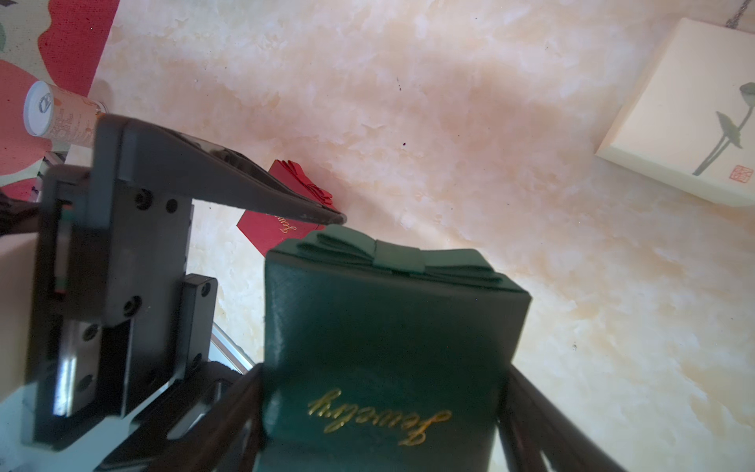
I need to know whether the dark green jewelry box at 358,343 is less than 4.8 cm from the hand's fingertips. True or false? true
